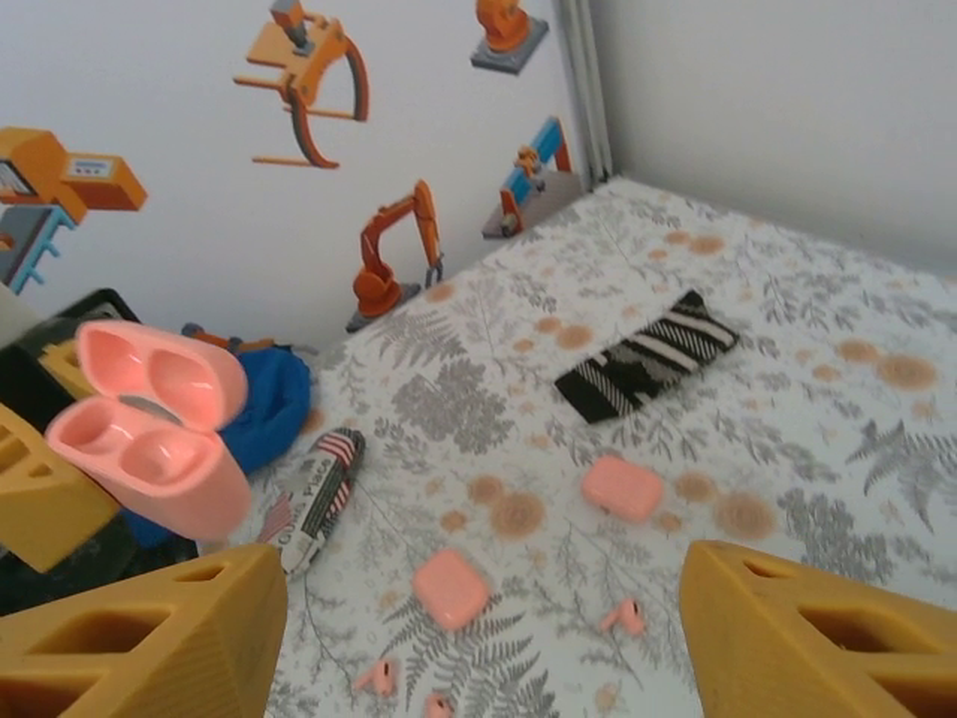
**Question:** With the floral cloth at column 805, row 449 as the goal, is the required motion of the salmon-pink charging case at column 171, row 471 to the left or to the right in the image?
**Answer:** right

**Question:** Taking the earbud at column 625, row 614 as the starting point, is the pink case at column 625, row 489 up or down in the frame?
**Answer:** up

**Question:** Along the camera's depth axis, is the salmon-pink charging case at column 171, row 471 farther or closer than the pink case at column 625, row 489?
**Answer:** closer

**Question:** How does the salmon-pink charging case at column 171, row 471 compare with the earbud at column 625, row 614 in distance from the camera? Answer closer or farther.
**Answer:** closer

